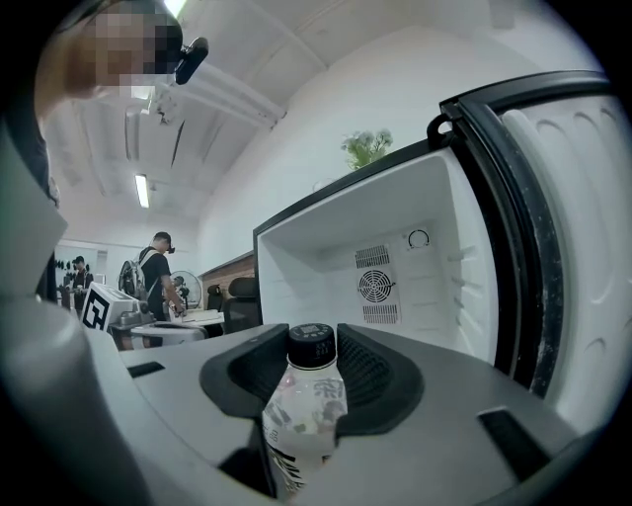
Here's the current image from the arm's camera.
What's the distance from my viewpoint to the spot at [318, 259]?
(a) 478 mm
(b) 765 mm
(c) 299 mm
(a) 478 mm

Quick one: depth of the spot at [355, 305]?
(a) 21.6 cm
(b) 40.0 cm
(b) 40.0 cm

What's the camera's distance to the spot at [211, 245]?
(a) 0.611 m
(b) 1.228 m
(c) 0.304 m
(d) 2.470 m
(d) 2.470 m

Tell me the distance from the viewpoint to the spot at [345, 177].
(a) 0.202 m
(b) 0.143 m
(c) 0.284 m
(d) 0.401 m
(a) 0.202 m

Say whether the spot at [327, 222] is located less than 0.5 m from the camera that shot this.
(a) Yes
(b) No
(a) Yes

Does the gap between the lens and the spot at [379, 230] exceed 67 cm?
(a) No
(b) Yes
(a) No

